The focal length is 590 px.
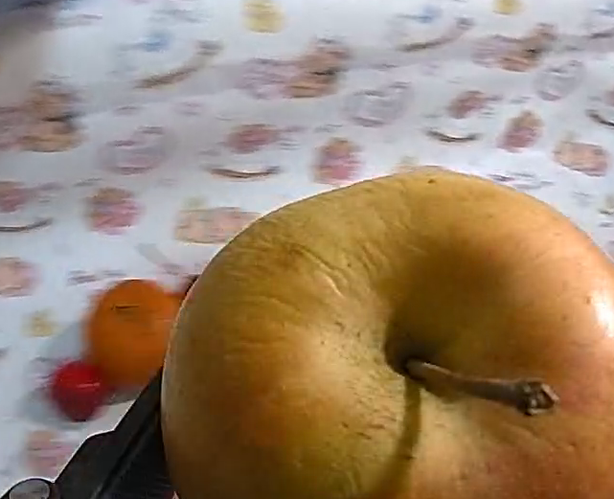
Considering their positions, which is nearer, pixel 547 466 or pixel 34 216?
pixel 547 466

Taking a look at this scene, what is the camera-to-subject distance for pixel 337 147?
0.34 metres

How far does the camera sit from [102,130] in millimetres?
264

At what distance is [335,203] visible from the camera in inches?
3.77

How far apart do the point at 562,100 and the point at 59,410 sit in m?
0.36

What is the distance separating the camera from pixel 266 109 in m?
0.29

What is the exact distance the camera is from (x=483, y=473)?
6.7 cm

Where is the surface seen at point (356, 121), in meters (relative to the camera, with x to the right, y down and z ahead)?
(0.027, -0.071, 0.322)

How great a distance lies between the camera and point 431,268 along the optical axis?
8.5cm

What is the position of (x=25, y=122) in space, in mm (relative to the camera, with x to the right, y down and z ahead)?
(-132, -56, 246)

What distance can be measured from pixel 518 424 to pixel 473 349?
0.041ft

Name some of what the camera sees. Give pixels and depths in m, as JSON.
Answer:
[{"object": "printed bedsheet", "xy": [314, 109], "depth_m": 0.304}, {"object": "yellow apple", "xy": [417, 406], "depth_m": 0.074}]

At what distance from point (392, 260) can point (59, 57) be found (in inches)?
8.23

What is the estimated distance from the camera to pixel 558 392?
0.07 meters

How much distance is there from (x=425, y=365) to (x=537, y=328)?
0.054 feet

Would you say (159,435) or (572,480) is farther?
(159,435)

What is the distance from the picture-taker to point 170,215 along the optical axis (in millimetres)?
326

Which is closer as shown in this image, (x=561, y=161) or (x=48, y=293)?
(x=48, y=293)
